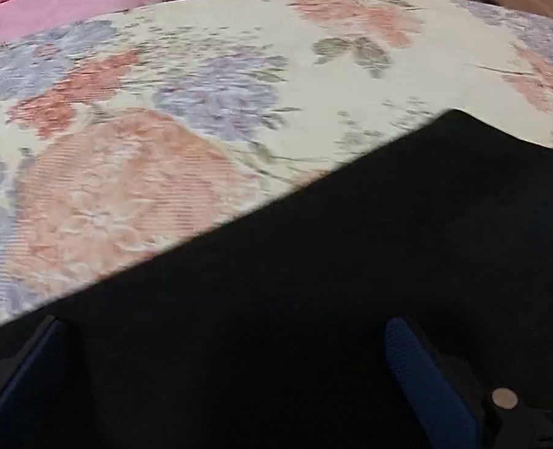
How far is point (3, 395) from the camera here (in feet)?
0.200

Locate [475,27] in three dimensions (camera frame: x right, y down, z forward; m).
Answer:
(0.190, -0.177, 0.279)

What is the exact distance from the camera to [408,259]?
0.130 metres

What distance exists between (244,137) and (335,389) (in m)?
0.123

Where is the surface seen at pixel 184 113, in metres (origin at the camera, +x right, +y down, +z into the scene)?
(-0.047, -0.058, 0.188)

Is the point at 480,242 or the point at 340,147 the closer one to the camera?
the point at 480,242

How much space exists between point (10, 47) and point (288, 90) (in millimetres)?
257

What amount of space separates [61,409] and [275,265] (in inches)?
3.14

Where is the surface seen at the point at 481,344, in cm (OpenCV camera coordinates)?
(7.0, 4.0, 10.9)

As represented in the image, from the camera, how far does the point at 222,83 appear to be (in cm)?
20.4

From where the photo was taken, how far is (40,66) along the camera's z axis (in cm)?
22.3

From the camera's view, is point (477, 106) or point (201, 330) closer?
point (201, 330)

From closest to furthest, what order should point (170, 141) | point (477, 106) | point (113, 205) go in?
point (113, 205) < point (170, 141) < point (477, 106)

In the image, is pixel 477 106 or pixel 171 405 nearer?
pixel 171 405

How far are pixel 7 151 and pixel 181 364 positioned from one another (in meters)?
0.167

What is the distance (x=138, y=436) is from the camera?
8.8 centimetres

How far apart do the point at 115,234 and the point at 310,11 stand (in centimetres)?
23.2

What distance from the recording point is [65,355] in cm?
9.2

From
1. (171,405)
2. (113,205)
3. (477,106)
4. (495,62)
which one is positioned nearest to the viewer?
(171,405)

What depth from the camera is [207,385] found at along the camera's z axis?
9.7 cm

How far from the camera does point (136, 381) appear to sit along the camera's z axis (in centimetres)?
9.4

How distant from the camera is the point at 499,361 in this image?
0.107 meters

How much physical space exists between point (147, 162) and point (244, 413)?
0.121 metres
